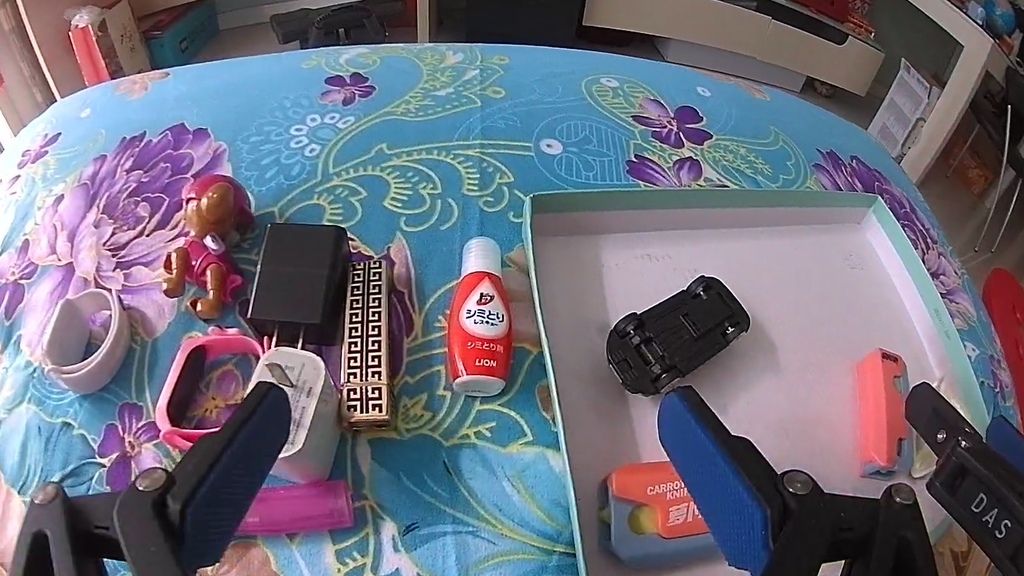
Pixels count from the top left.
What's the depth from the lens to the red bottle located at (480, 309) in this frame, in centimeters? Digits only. 18.7
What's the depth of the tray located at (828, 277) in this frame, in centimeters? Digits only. 21.8
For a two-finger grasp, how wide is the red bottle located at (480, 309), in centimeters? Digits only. 2.7
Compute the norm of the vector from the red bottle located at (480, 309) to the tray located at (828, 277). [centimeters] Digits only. 23.1
